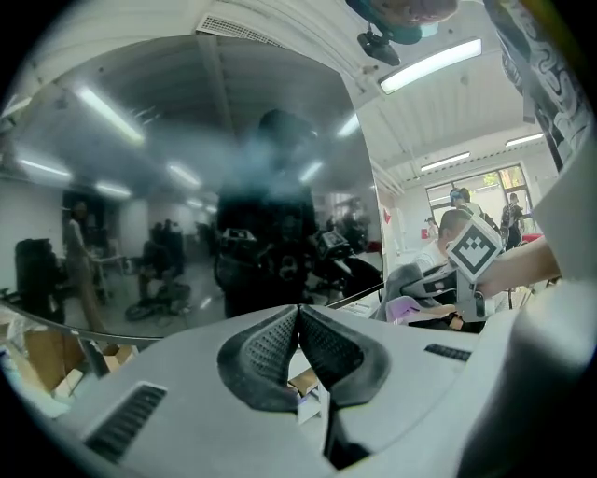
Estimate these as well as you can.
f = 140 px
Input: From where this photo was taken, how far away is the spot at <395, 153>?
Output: ~2.61 metres
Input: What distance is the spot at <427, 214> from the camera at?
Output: ~2.97 metres
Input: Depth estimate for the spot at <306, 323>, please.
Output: ~0.09 metres
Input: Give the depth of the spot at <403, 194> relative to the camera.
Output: ~3.45 metres
